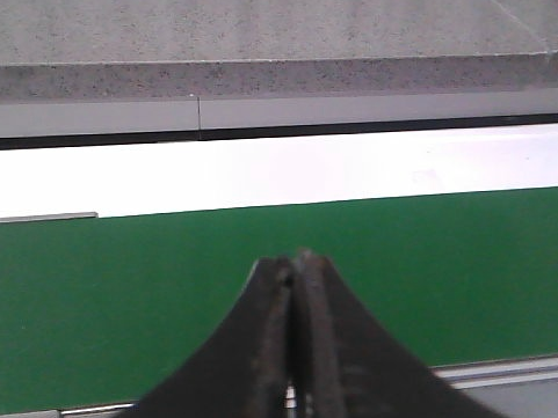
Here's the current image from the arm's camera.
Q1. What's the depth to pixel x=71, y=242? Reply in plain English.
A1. Roughly 40.0 cm.

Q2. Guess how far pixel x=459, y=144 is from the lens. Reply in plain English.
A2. 62.2 cm.

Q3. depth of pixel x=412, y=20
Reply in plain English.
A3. 64.6 cm, roughly.

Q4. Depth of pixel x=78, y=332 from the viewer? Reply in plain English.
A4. 34.4 cm or so.

